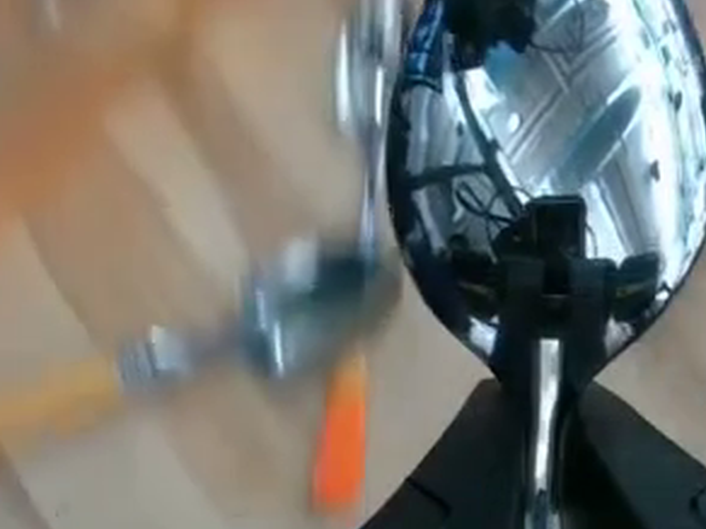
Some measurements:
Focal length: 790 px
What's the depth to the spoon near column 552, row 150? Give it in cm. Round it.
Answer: 10 cm.
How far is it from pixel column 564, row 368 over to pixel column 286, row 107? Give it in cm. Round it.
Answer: 22 cm.
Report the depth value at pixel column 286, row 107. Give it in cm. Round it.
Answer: 29 cm.
